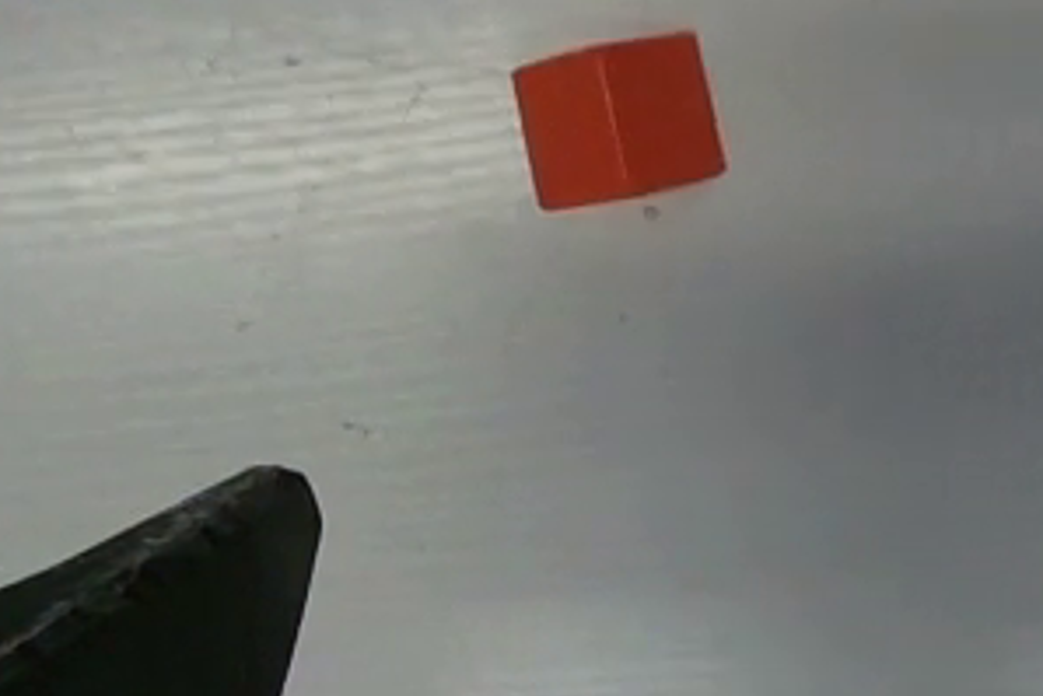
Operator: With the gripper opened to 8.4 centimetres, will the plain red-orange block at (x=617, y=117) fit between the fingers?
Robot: yep
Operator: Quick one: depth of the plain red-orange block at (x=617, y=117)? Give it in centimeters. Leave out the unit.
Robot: 27.3
